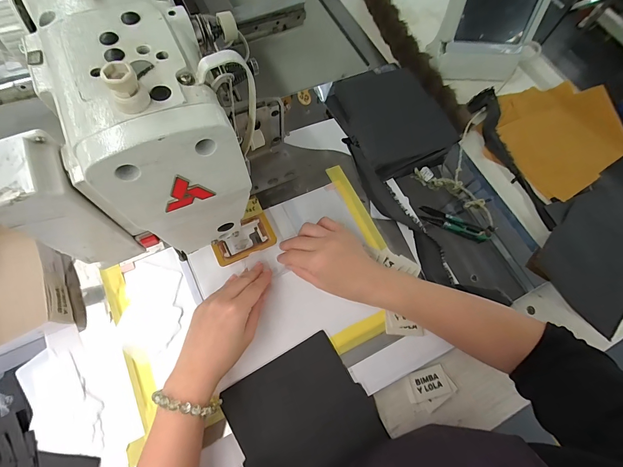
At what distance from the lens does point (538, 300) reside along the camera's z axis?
461mm

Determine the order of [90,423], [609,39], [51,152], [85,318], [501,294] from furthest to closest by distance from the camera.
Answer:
[609,39] > [501,294] > [85,318] > [90,423] > [51,152]

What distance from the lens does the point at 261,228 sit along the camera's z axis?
1.390 ft

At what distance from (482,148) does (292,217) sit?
14.16 inches

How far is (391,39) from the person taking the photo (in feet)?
1.997

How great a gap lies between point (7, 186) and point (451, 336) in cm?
40.9

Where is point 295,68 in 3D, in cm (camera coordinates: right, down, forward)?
(-2.9, -29.7, 56.7)

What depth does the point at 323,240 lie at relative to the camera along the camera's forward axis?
36.3 centimetres

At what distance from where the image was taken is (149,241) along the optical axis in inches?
11.19

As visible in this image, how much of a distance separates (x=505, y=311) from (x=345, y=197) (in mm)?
250

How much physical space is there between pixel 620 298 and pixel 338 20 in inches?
27.11

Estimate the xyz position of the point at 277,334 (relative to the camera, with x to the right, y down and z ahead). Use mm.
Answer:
(-43, 128, 396)

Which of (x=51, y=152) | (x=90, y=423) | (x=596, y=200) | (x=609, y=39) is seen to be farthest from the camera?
(x=609, y=39)

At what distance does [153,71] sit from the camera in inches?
7.94

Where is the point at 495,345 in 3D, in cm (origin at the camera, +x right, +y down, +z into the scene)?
(20.2, 12.4, 34.6)

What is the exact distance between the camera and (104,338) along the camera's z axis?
0.376 meters

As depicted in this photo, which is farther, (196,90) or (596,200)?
(596,200)

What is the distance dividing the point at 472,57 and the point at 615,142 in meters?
0.298

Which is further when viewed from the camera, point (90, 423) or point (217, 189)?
point (90, 423)

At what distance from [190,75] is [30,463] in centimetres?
42.3

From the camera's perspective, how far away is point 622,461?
0.205m

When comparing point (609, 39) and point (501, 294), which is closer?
point (501, 294)

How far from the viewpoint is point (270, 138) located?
0.444 m
